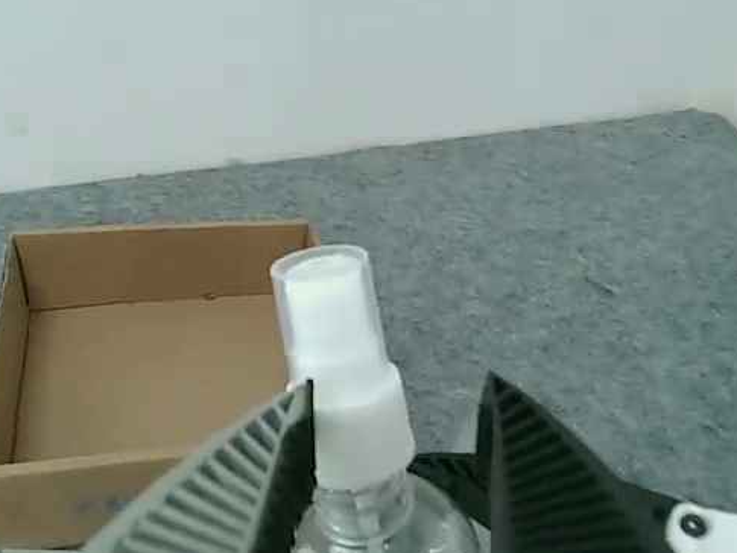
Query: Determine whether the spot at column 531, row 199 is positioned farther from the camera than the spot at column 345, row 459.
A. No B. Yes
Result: B.
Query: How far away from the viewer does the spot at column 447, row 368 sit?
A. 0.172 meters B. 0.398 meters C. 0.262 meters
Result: B.
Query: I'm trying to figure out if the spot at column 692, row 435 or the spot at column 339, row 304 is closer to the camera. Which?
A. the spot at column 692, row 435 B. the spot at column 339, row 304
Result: B.
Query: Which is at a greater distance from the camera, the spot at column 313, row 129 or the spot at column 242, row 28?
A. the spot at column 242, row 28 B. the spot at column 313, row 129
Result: B.
